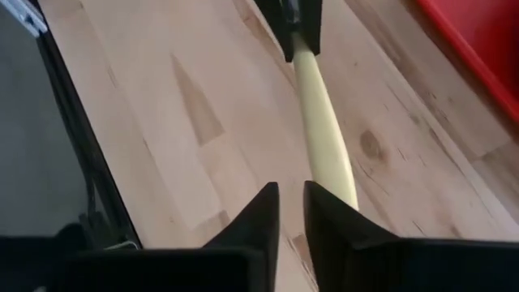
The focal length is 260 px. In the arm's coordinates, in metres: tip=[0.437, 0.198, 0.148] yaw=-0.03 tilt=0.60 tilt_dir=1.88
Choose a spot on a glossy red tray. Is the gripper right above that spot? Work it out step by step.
Glossy red tray: pixel (476, 23)
Where the gripper would land: (310, 196)
Offset right in the image ~ 0.164 m
Offset up in the image ~ 0.166 m
Image right, in the arm's axes = (cos(yaw), sin(yaw)) = (cos(-0.03), sin(-0.03)) = (1.000, -0.030)
Image up, in the arm's axes = (-sin(yaw), cos(yaw)) = (0.030, 1.000)
Move = offset right * image right + offset up * image up = 0.164 * (1.000, -0.030) + 0.166 * (0.030, 1.000) = (0.169, 0.161) m
New position = tip + move = (0.437, 0.198) + (0.169, 0.161) = (0.606, 0.359) m
Distance to move = sqrt(0.169**2 + 0.161**2) = 0.233 m
Lined up (within 0.02 m)? 0.233 >= 0.02, so no
